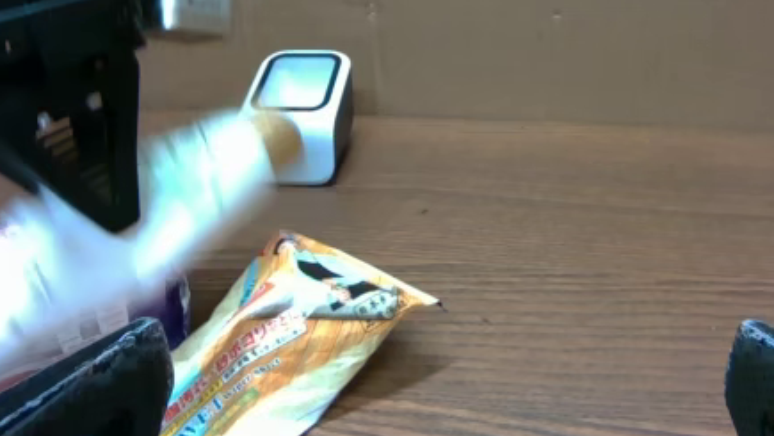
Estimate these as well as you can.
the packet @ (x=310, y=310) axial distance ahead of gripper (centimeters): 16.1
sideways alignment to the packet @ (x=310, y=310) (centimeters; use signs: + is right): -7.0
